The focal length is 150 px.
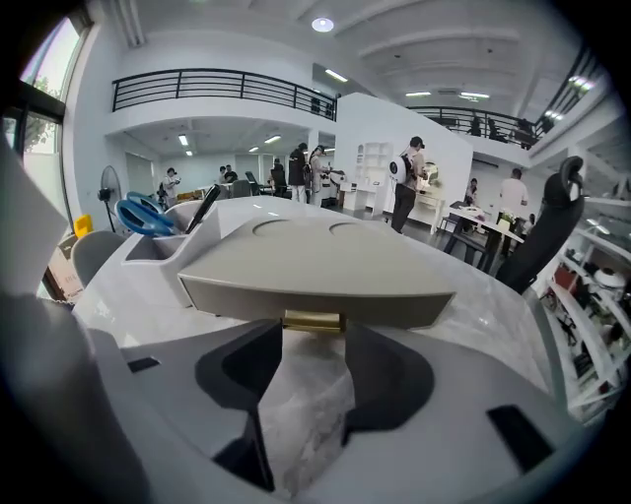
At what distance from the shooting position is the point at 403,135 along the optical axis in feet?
8.546

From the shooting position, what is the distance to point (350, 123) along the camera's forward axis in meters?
3.384

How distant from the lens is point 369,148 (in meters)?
3.259

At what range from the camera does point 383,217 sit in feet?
11.276

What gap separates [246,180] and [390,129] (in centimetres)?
344.6

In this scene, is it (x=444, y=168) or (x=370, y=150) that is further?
(x=370, y=150)

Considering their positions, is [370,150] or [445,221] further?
[370,150]

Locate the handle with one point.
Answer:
(313, 321)

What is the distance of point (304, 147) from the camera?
94.25 inches

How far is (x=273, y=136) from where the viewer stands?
4199 millimetres

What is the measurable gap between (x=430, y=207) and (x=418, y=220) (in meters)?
0.485

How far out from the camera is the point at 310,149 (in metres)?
3.855

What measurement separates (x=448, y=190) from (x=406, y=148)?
131.5cm

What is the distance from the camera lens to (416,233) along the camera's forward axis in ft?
8.338

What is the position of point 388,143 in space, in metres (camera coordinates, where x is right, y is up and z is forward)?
(1.700, 2.501, 2.887)

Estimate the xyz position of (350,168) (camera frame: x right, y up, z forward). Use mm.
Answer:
(944, 2274, 3891)

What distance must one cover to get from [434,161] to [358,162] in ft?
6.285

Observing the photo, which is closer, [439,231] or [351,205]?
[439,231]
